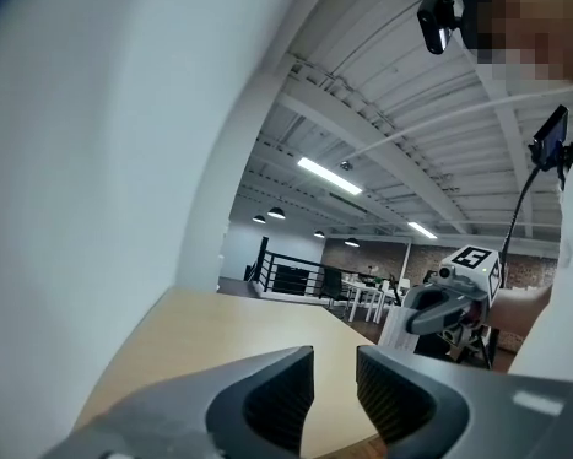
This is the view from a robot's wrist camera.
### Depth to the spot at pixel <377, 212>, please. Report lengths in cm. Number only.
406.6

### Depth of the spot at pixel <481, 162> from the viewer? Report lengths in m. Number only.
1.774

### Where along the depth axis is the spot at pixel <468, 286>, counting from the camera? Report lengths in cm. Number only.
18.6

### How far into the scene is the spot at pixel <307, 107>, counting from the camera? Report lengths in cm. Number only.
197.5

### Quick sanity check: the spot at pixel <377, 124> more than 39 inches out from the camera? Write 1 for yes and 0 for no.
1

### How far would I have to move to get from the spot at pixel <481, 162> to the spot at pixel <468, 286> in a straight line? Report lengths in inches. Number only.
127.0

